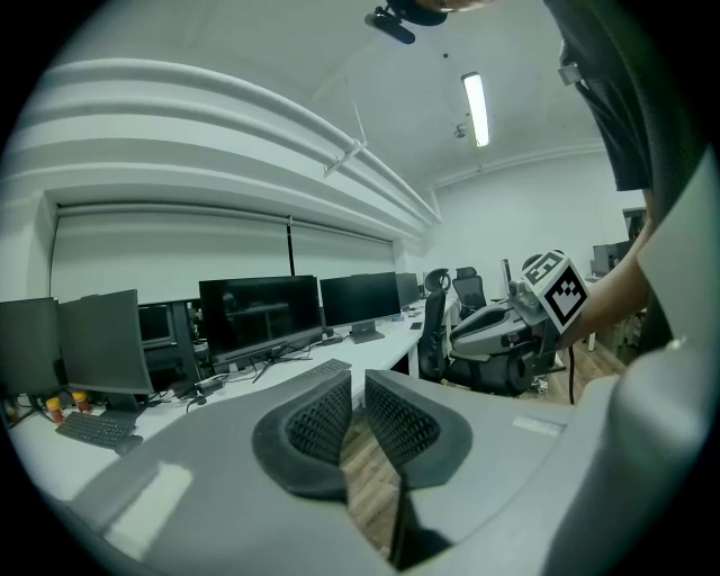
the spot at (516,269) camera range - 2.24m
the spot at (304,231) camera range - 1.50m
the spot at (321,290) camera range - 1.07m
the spot at (455,154) camera range - 2.23m
